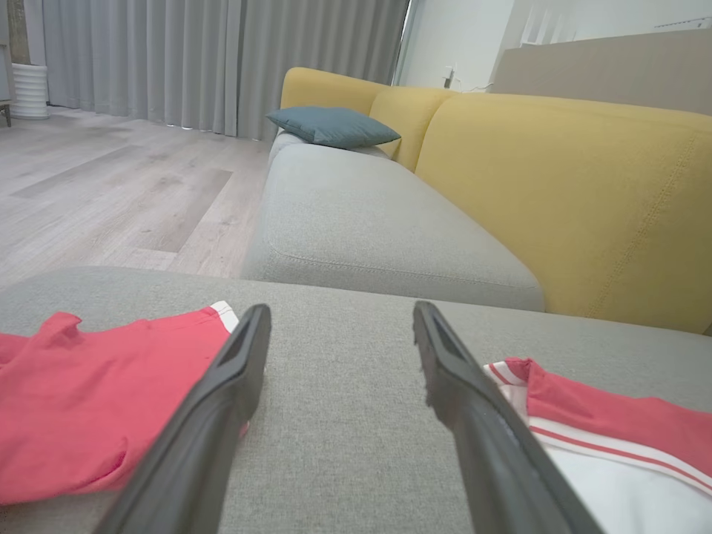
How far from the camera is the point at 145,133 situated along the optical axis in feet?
9.126

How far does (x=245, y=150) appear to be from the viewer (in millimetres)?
2969

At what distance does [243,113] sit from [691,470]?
3.765 metres

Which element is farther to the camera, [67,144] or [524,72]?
[67,144]

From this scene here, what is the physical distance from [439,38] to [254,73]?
1705 mm

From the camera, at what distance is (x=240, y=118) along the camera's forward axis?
3415 mm

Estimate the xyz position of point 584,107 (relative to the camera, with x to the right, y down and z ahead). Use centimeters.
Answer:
(49.6, -34.7, 80.8)

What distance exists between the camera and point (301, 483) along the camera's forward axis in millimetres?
201

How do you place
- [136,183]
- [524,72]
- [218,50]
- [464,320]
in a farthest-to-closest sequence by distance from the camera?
[218,50]
[136,183]
[524,72]
[464,320]

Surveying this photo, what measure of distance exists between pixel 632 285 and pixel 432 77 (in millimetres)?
2258

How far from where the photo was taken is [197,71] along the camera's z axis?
124.94 inches

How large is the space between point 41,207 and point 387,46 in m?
3.111

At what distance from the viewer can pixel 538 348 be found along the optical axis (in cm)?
38.5

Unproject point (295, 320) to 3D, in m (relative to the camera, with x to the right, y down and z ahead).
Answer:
(-0.059, 0.053, 0.350)

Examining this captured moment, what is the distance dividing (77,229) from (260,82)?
2.649 m

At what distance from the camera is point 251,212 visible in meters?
1.673

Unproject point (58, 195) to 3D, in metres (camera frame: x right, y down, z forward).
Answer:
(-1.207, -0.293, 1.398)

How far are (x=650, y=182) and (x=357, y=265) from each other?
0.487 meters

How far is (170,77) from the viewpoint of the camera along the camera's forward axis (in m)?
3.153

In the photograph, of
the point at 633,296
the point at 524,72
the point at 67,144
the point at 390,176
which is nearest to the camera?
the point at 633,296

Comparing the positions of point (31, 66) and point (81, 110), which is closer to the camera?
point (31, 66)

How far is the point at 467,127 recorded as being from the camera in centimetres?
121.3

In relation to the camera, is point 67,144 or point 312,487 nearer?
point 312,487
